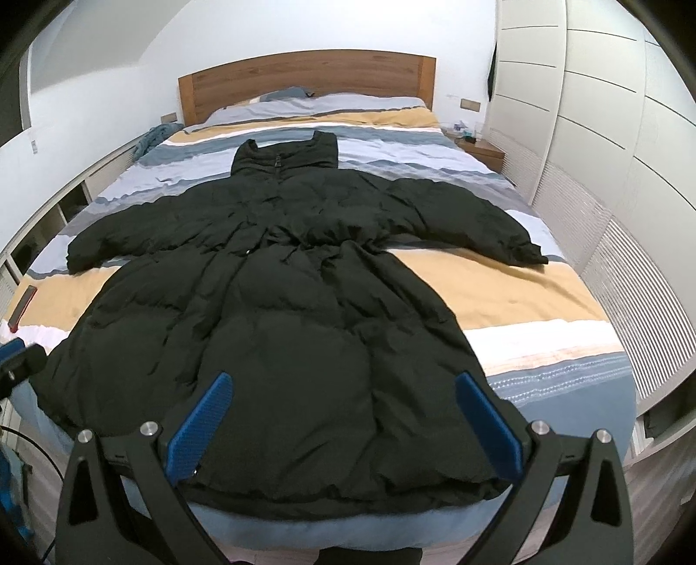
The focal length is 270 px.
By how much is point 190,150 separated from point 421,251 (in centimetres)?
120.2

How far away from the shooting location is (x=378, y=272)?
32.2cm

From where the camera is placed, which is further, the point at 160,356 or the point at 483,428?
the point at 160,356

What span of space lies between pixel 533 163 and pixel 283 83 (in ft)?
5.376

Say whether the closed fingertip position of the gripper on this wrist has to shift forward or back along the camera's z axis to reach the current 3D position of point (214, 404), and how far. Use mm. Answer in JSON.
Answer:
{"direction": "back", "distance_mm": 41}

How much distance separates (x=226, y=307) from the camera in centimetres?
27.1

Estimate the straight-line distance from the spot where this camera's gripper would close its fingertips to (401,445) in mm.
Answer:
89

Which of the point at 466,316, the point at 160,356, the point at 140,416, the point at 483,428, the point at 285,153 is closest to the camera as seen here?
the point at 483,428

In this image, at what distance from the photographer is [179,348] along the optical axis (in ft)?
0.713

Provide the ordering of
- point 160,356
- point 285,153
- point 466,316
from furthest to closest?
point 285,153 > point 466,316 > point 160,356

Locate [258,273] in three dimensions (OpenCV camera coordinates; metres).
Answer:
(-0.099, -0.021, 0.297)

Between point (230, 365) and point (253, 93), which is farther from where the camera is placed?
point (253, 93)

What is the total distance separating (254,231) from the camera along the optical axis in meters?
0.415

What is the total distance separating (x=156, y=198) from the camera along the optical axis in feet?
2.104

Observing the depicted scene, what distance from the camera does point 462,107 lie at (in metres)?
1.445

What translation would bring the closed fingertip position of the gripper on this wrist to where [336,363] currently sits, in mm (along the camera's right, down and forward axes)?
(-8, 26, 97)

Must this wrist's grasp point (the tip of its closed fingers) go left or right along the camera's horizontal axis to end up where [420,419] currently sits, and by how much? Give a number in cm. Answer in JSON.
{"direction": "right", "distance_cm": 5.6}

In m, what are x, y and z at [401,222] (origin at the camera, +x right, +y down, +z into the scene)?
(0.093, -0.113, 0.421)

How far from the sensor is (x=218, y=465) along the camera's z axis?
0.155 m

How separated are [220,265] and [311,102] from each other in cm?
146.8

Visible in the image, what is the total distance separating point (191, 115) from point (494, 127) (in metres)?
2.204

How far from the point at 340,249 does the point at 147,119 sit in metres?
2.324

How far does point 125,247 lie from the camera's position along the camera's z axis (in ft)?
1.369

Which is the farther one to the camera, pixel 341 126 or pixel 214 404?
pixel 341 126

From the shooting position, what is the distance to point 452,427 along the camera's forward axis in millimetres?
167

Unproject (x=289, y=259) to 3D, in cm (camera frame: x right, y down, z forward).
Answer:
(-6.9, -4.0, 33.3)

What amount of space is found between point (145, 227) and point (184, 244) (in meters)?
0.180
